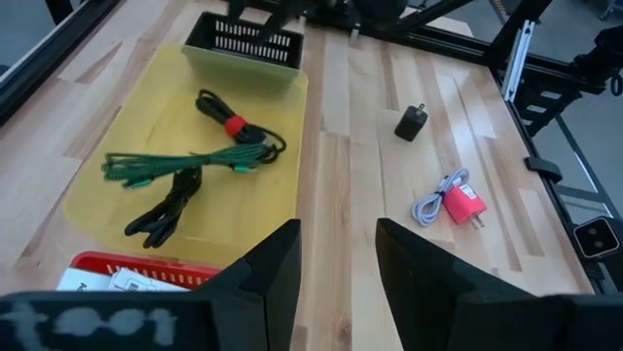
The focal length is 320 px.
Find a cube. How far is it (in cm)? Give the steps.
Position in the image: (411, 123)
Edges: (402, 139), (423, 103)
Apparent span = sqrt((423 - 402)**2 + (139 - 103)**2) = 42 px
Actual span ~ 5.9 cm
Depth = focal length * actual span / apparent span = 320 * 5.9 / 42 = 45.0 cm
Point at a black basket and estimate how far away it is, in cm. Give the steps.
Position in the image: (243, 44)
Edges: (193, 27), (301, 51)
Apparent span = sqrt((301 - 193)**2 + (51 - 27)**2) = 111 px
Actual span ~ 15.6 cm
Depth = focal length * actual span / apparent span = 320 * 15.6 / 111 = 45.0 cm
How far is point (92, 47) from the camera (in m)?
0.449
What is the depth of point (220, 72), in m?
0.420
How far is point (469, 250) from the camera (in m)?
0.388
